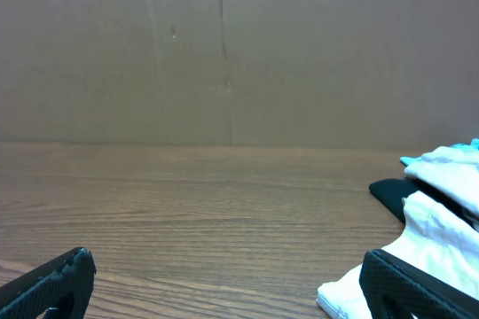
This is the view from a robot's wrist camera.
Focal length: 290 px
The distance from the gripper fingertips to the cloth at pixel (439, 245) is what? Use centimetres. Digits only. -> 31.5
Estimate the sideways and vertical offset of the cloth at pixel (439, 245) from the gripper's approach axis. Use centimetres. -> right by 22.6, down by 14.0
